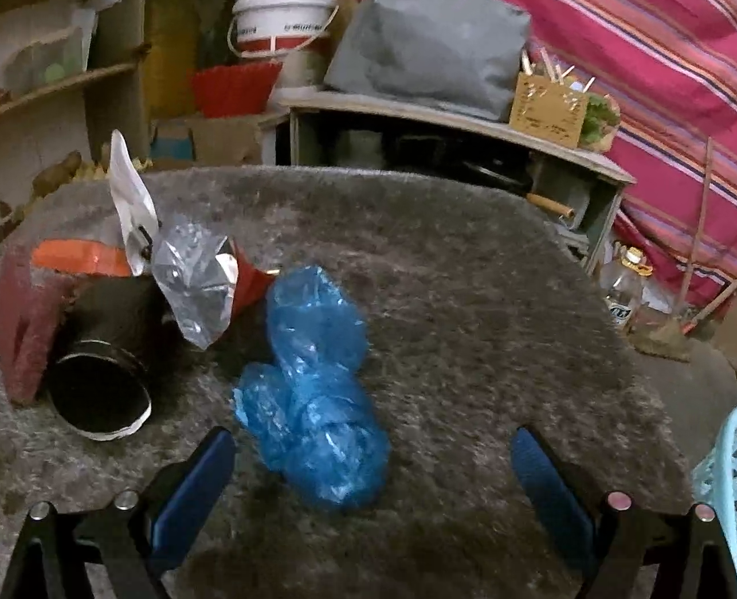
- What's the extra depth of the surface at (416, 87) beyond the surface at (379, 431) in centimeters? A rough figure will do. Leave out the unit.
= 57
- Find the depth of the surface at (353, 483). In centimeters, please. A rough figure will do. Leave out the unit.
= 11
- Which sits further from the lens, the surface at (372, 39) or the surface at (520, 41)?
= surface at (372, 39)
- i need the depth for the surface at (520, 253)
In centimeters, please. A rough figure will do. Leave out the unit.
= 29
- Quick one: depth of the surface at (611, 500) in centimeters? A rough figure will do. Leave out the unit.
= 6
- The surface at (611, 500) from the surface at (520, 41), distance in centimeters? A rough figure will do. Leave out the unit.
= 81
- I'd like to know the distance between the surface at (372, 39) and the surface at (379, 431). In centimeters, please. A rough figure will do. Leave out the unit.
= 89
